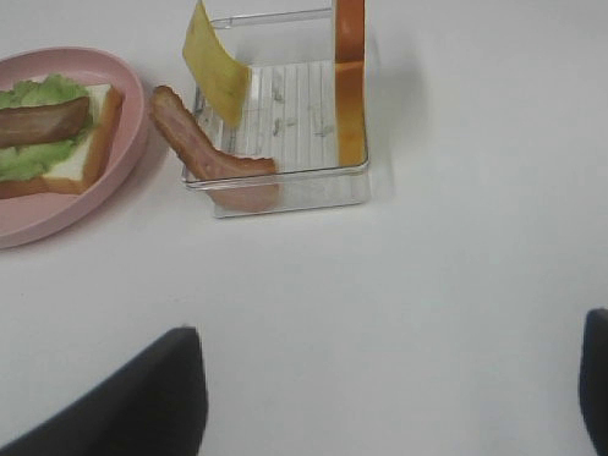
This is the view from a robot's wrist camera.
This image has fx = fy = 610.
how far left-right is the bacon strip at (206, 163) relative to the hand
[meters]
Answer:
0.123 meters to the left
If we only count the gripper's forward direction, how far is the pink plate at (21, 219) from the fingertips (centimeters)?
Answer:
About 34.1 centimeters
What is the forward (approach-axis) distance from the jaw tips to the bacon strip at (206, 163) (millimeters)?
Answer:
About 326 millimeters
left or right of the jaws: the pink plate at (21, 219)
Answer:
Left
